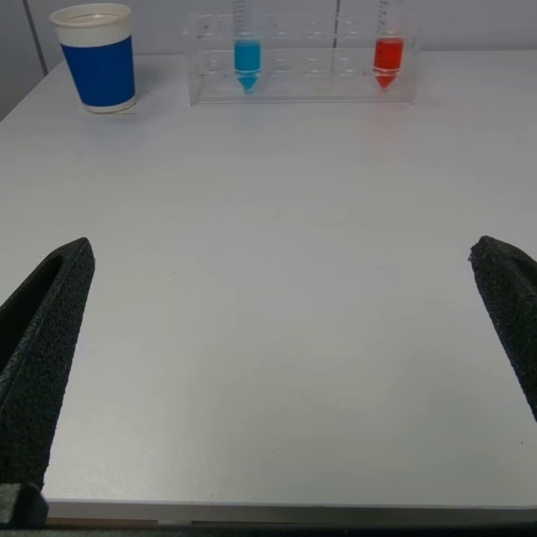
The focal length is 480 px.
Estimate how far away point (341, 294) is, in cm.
29.9
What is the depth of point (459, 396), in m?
0.240
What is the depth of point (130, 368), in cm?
26.1
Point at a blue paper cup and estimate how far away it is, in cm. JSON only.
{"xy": [92, 24], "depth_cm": 45.0}
